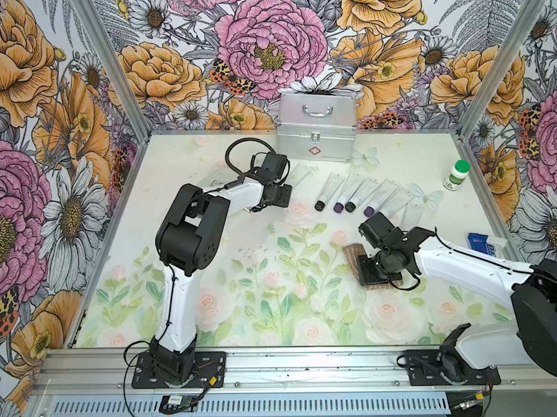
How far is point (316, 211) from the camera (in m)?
1.023
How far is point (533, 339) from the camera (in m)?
0.448
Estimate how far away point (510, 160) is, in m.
1.026
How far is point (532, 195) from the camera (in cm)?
93.5
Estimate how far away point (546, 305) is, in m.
0.436
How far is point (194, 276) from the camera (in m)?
0.577
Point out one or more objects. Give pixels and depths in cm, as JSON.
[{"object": "white bottle green cap", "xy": [454, 180], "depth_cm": 103.4}]
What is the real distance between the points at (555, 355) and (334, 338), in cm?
46.9
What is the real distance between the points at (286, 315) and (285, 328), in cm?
3.0
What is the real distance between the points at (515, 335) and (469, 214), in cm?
57.7
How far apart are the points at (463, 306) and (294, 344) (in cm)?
43.6
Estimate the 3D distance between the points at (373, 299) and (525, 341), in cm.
43.0
